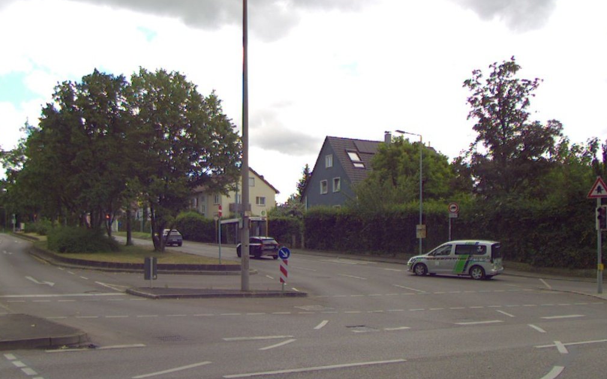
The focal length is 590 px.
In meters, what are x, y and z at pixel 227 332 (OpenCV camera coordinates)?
(-1.41, 2.53, 10.63)

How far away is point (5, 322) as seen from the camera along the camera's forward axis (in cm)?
1019

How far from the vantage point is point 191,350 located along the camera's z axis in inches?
342

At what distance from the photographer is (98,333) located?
10.1 m

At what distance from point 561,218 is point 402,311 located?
71.3ft

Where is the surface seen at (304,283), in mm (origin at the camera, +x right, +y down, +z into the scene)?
(28, 3492, 22577)

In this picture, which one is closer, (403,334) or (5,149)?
(403,334)

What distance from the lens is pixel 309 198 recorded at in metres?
64.3

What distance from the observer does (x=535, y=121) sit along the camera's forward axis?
3619cm

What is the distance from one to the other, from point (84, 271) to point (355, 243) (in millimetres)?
26566

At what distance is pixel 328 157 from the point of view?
6167cm

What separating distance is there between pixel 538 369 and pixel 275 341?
4029 mm

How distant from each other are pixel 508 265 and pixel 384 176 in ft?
46.8

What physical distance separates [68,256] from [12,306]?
766 inches

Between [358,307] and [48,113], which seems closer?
[358,307]

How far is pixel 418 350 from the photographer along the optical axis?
9.24 metres

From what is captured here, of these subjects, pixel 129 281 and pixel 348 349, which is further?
pixel 129 281

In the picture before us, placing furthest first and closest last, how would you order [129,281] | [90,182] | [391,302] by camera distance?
[90,182] → [129,281] → [391,302]

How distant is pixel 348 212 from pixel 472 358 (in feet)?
127

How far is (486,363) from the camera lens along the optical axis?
8109mm

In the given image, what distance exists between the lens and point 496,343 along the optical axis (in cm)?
1000

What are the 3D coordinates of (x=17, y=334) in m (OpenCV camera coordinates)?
(-4.65, 2.26, 9.03)

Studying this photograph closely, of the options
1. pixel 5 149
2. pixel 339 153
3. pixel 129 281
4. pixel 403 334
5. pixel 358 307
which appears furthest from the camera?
pixel 339 153
